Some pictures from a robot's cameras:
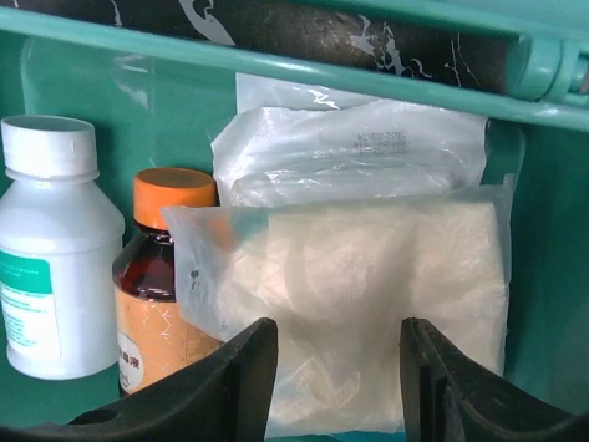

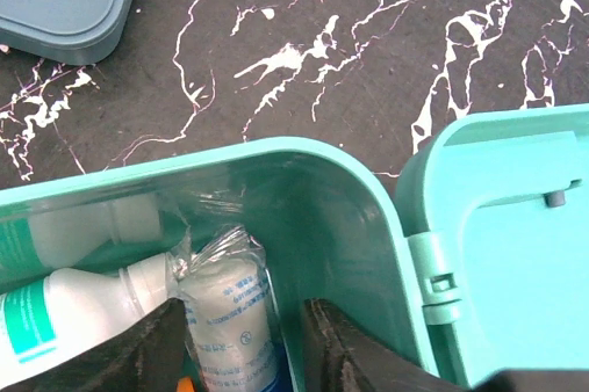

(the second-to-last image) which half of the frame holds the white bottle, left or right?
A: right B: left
B
